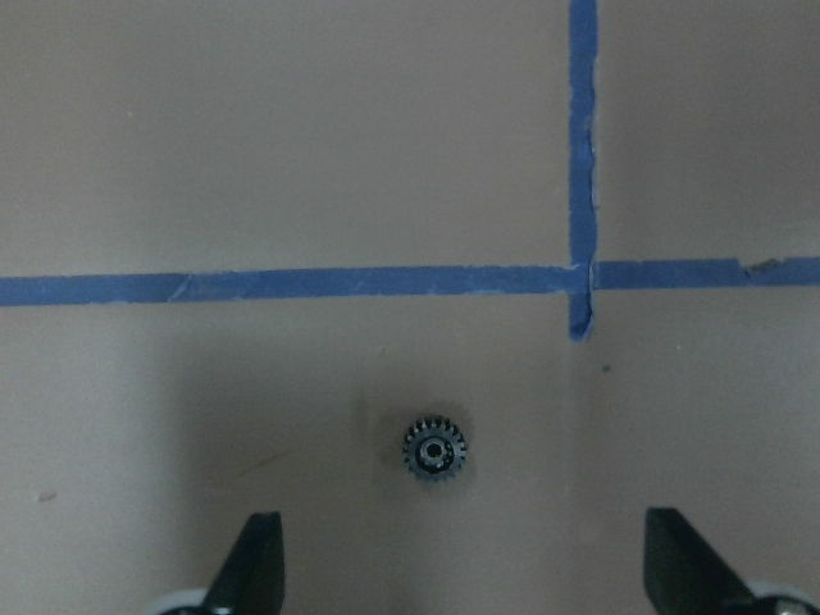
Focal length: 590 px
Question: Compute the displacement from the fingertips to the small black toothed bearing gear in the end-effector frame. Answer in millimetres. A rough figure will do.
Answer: 6 millimeters left, 6 millimeters up, 48 millimeters forward

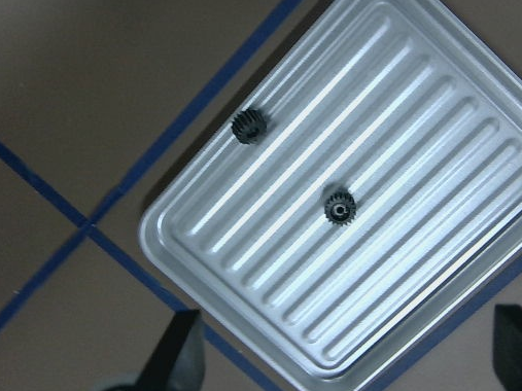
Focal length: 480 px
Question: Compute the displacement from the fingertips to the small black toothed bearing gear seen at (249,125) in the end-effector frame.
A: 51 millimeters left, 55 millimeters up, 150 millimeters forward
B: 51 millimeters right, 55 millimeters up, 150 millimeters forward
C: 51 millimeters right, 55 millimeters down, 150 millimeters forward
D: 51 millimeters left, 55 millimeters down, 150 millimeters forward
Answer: A: 51 millimeters left, 55 millimeters up, 150 millimeters forward

